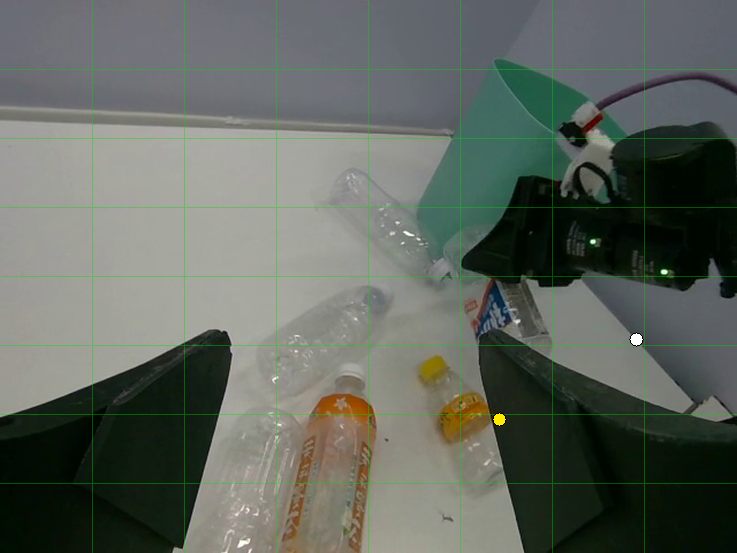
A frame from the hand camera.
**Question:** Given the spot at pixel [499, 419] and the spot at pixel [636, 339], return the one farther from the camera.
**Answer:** the spot at pixel [636, 339]

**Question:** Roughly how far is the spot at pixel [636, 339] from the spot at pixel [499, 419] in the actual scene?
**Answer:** about 776 millimeters

